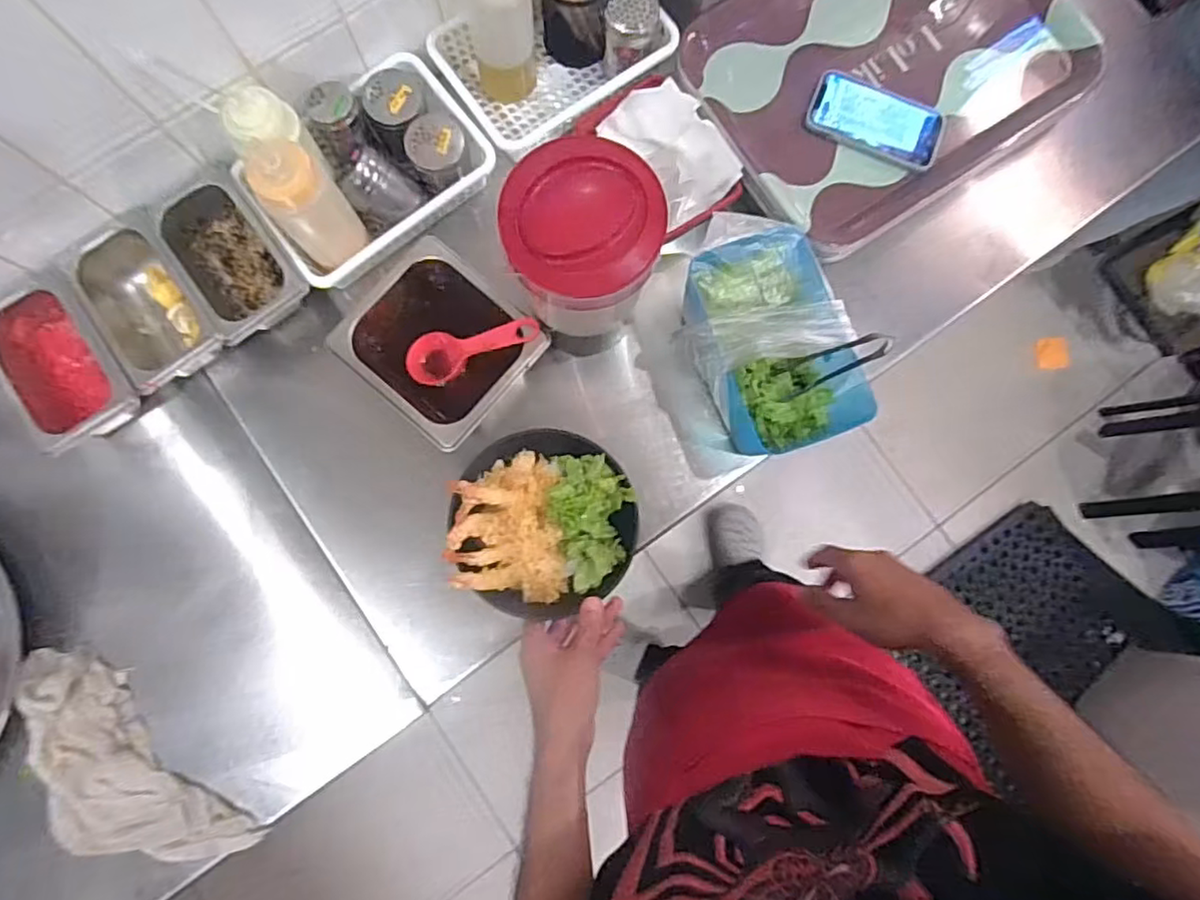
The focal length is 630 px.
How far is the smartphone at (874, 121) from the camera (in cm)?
70.4
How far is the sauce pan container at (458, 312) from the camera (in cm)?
70.9
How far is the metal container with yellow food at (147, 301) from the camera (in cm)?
67.3
